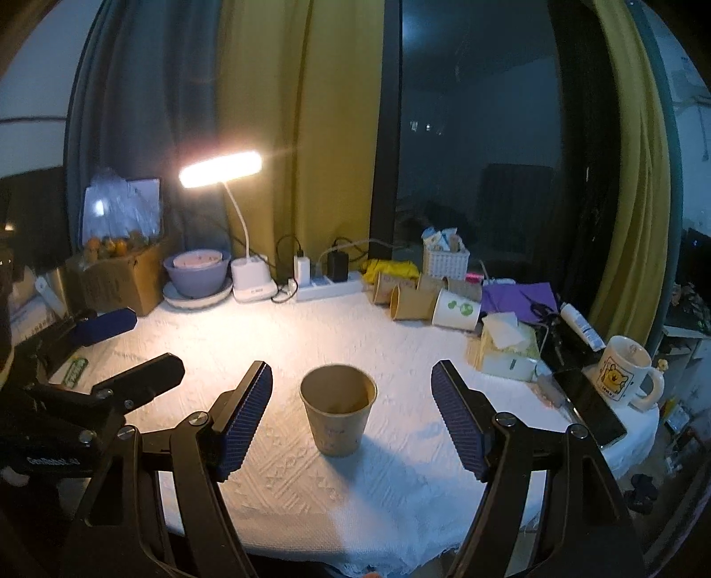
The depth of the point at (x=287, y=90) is 0.467 m.
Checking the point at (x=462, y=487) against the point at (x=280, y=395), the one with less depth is the point at (x=462, y=487).
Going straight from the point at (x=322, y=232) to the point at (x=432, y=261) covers 0.261 m.
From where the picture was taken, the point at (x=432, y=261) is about 0.591 m away.
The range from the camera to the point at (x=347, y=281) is 0.645 m.
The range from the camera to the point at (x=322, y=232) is 0.631 m.
